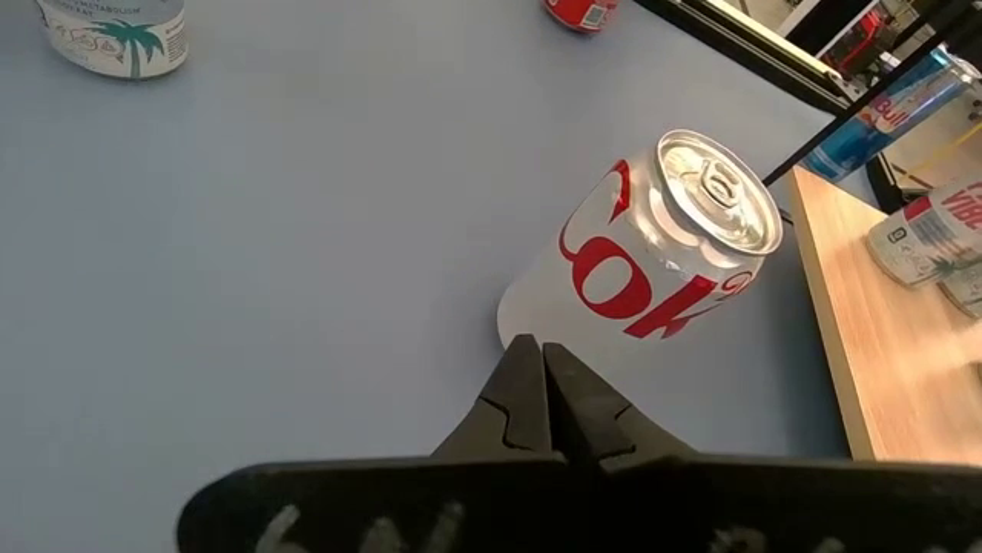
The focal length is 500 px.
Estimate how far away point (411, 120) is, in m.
0.307
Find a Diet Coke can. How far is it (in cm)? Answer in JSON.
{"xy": [660, 248], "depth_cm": 16.5}
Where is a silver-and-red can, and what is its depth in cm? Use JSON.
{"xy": [588, 23], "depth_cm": 44.3}
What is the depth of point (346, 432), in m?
0.196
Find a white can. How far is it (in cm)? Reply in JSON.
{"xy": [120, 37], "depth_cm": 22.0}
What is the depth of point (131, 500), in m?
0.159
